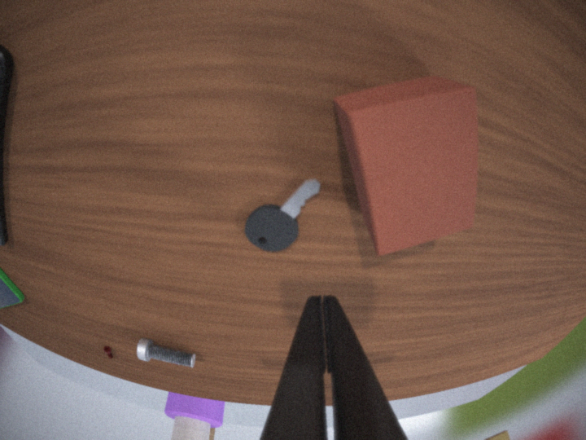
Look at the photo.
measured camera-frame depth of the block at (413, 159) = 3 in
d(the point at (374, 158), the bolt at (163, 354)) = 8 in
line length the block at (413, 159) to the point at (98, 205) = 5 in
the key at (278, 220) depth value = 4 in
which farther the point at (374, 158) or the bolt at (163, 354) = the bolt at (163, 354)
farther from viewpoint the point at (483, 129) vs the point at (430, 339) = the point at (430, 339)
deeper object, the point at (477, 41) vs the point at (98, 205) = the point at (98, 205)
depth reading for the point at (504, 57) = 3 in
